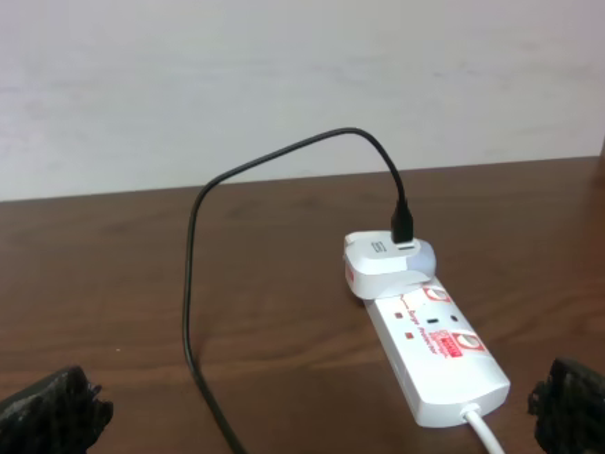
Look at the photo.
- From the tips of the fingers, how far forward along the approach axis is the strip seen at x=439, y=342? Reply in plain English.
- About 17.9 centimeters along the axis.
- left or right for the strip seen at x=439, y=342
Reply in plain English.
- Going by the photo, right.
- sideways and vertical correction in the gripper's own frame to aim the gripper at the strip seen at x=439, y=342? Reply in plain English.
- It's 8.9 centimeters right and 11.8 centimeters down in the gripper's frame.
